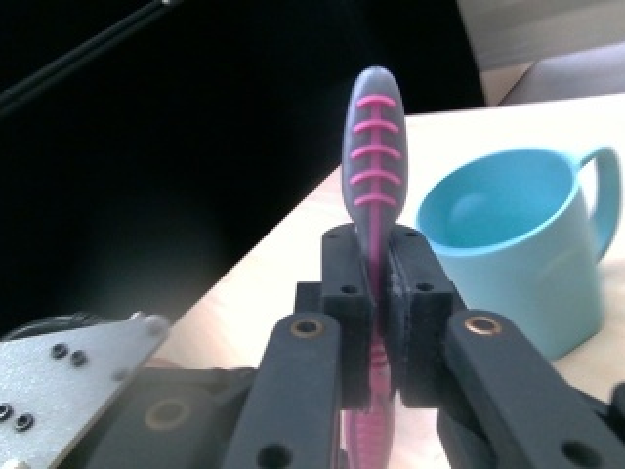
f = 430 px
closer one? the point at (x=471, y=202) / the point at (x=112, y=337) The point at (x=112, y=337).
Compute the depth of the point at (x=604, y=335) in camera coordinates. No need to be exact. Don't use digits. Twenty-three centimetres.
From where this photo was taken, how far away is the point at (x=504, y=227)? No need to be exact. Don't use digits. Twenty-seven centimetres.
How far away from the viewer does the point at (x=135, y=178) sit? No need to be exact. Don't use digits. One hundred twenty-one centimetres.
